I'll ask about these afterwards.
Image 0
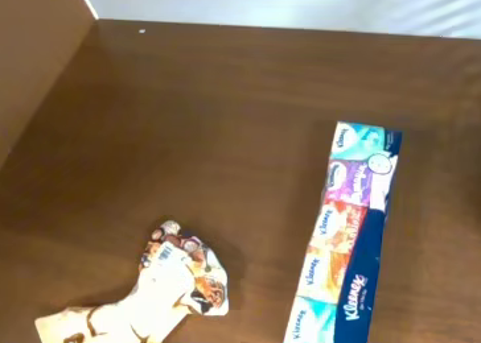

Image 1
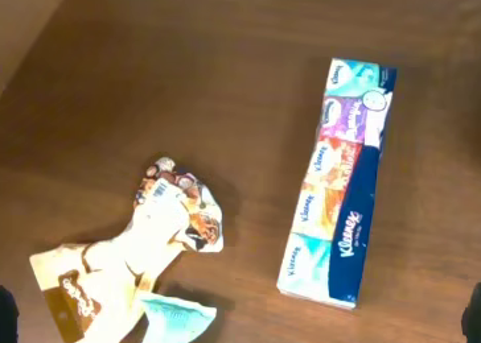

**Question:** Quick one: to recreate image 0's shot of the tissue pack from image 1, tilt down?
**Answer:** no

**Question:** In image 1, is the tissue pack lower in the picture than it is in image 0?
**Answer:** no

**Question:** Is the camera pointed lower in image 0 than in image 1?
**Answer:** no

